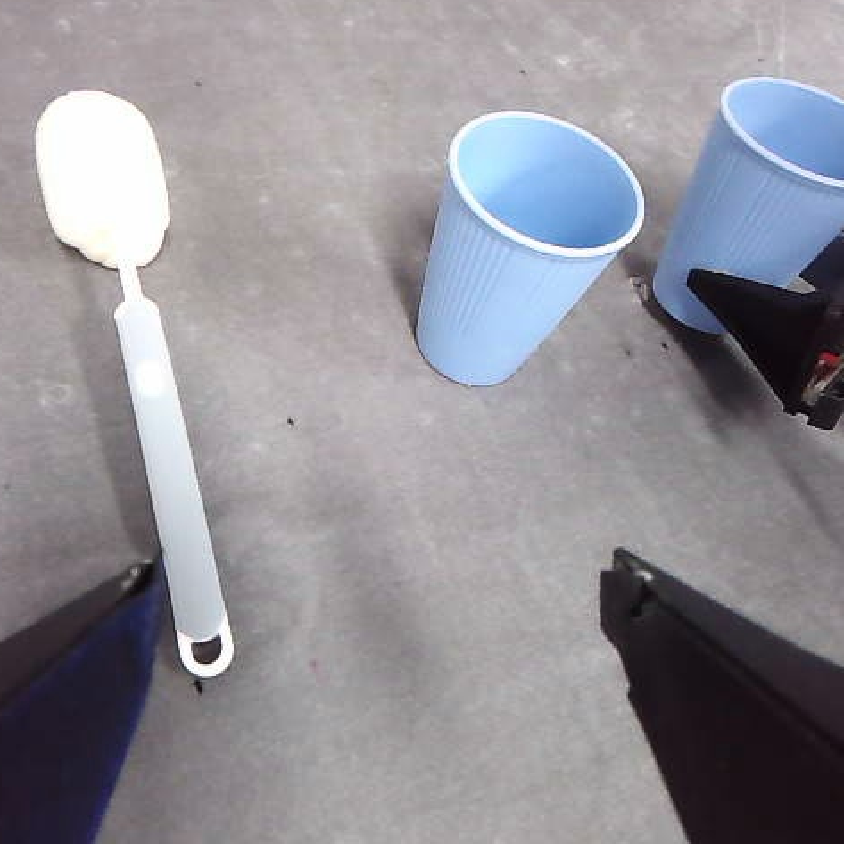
[INFO] the handle from gripper fingertips: 205 millimeters
[INFO] Up/down to aim the gripper at the cup at 541,202 (camera frame): up
[INFO] fingers to the cup at 541,202 forward along the tool axis: 262 millimeters
[INFO] sideways alignment to the cup at 541,202: 70 millimeters right
